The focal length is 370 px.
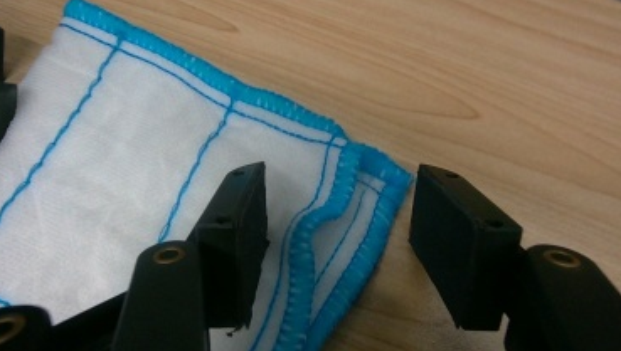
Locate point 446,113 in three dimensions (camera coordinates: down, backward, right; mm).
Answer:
(-22, -129, 48)

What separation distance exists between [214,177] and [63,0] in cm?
12.8

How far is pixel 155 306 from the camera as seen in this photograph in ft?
0.18

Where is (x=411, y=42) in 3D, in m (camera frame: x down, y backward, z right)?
(-0.052, -0.143, 0.039)

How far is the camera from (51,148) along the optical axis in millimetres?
103

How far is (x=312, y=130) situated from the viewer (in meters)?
0.10

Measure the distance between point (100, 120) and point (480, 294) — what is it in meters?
0.12

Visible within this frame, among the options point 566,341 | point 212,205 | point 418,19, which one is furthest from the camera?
point 418,19

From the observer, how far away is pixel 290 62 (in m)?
0.14

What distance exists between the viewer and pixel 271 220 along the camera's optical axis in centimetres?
9.5

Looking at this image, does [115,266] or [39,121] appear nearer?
[115,266]

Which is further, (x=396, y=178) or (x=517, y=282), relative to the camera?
(x=396, y=178)

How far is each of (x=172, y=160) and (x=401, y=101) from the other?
0.08m

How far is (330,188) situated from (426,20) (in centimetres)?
9.3

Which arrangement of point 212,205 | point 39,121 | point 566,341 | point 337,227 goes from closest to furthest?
point 566,341, point 212,205, point 337,227, point 39,121

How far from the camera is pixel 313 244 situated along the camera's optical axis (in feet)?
0.30

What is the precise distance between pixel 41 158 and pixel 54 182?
1.4cm

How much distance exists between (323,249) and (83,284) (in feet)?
0.19

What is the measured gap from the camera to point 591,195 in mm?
115

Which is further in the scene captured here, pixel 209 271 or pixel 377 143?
pixel 377 143

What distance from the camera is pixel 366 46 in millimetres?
143

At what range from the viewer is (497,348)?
0.10 metres

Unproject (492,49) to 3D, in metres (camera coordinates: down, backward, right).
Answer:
(-0.048, -0.141, 0.070)
